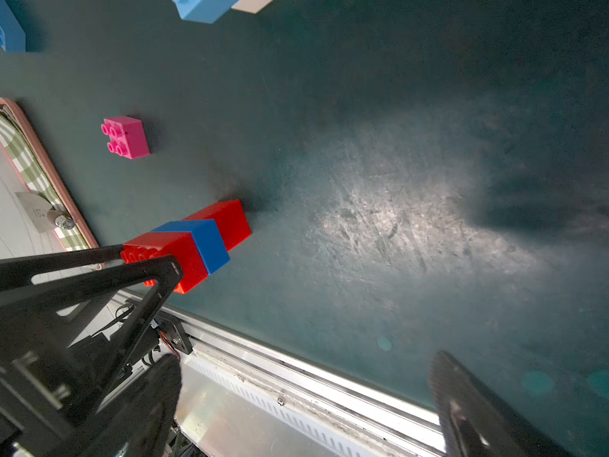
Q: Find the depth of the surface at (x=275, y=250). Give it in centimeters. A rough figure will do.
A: 22
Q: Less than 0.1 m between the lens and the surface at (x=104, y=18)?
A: no
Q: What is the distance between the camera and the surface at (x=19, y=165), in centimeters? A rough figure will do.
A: 51
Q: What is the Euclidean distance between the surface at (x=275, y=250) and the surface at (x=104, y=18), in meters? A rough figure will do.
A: 0.24
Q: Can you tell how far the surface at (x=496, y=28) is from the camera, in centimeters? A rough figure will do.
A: 10
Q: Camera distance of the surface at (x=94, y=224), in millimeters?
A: 458
